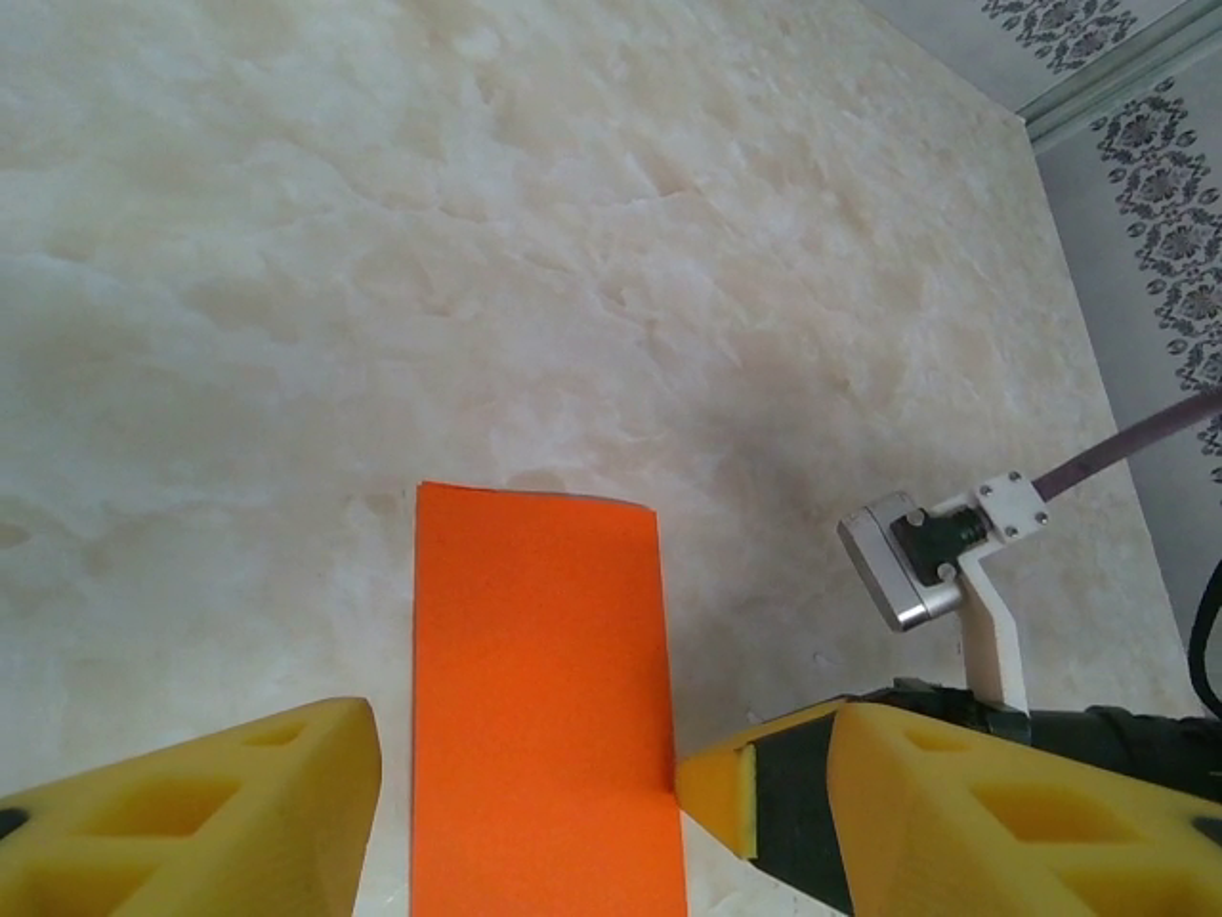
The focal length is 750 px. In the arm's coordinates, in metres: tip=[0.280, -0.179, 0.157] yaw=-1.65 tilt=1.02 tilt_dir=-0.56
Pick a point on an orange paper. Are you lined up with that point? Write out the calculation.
Orange paper: at (545, 810)
Spot straight below the gripper: (280, 758)
Gap right in the image ≈ 0.082 m
Gap up in the image ≈ -0.013 m
Image right, in the arm's axes = (cos(yaw), sin(yaw)) = (cos(-1.65), sin(-1.65)) = (-0.079, -0.997)
Image up, in the arm's axes = (-sin(yaw), cos(yaw)) = (0.997, -0.079)
Move = gap right × image right + gap up × image up = 0.082 × (-0.079, -0.997) + (-0.013) × (0.997, -0.079) = (-0.019, -0.081) m
Goal = tip + move = (0.280, -0.179) + (-0.019, -0.081) = (0.261, -0.260) m
Length of the move = √((-0.019)² + (-0.081)²) = 0.083 m
Lined up (within 0.02 m)? 0.083 ≥ 0.02, so no
